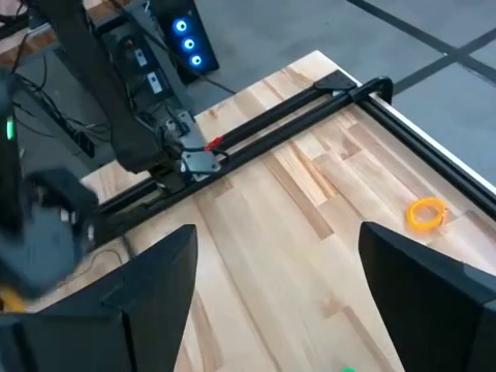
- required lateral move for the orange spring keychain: right
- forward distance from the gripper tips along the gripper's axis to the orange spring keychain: 330 mm
